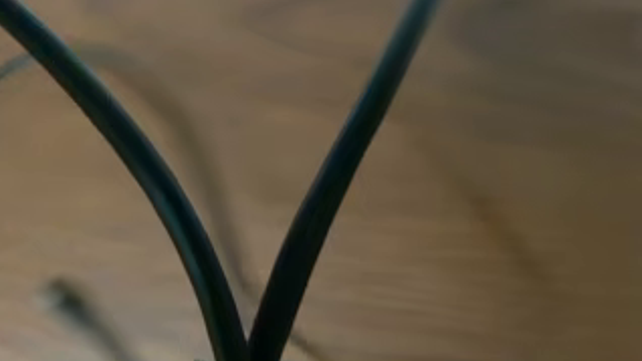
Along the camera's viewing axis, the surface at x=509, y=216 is 42.2 centimetres out.
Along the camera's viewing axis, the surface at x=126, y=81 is 41.9 centimetres out.
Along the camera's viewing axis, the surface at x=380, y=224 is 41.5 centimetres out.
